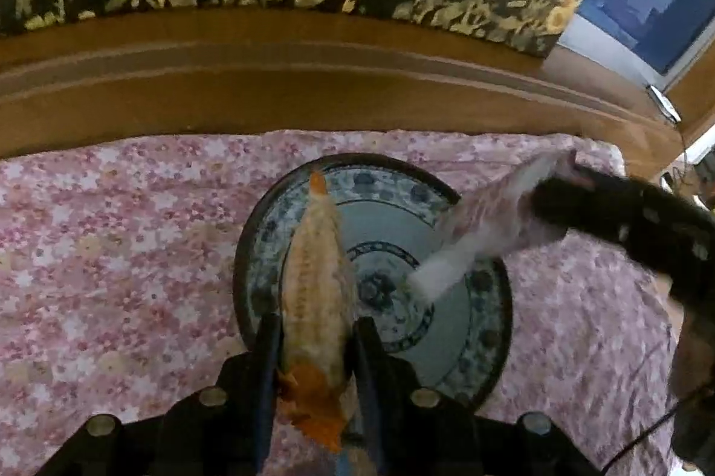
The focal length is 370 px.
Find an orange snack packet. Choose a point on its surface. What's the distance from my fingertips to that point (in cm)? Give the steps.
Where the fingertips would meet: pixel (311, 327), depth ~ 13.1 cm
Orange snack packet: pixel (315, 285), depth ~ 12.3 cm
Forward = object depth - fingertip depth = 12.3 - 13.1 = -0.8 cm
Right of the fingertips ~ 0.1 cm
Down from the fingertips ~ -1.6 cm
Total distance = sqrt(forward**2 + right**2 + down**2) = sqrt((-0.8)**2 + 0.1**2 + (-1.6)**2) = 1.8 cm
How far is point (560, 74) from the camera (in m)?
0.275
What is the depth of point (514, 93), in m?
0.242
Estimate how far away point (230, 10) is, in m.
0.180
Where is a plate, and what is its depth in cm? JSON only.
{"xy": [486, 345], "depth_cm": 20.7}
